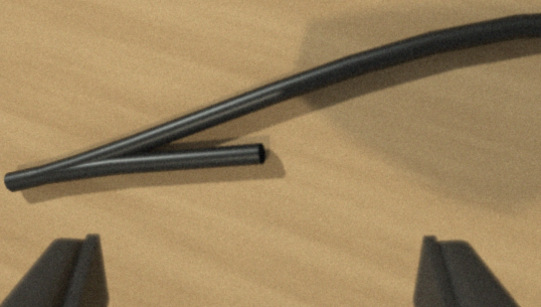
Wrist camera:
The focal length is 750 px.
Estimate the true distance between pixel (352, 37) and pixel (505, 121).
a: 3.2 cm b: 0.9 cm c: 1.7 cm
a
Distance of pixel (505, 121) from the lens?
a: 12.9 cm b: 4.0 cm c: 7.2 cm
a
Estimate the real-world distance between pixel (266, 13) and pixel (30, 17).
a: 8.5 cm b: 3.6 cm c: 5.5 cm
c
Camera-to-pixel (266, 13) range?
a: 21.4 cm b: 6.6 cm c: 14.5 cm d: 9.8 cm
c
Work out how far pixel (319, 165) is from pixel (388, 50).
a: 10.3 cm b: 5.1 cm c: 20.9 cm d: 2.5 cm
d
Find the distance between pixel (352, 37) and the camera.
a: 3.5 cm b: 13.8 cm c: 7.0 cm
b
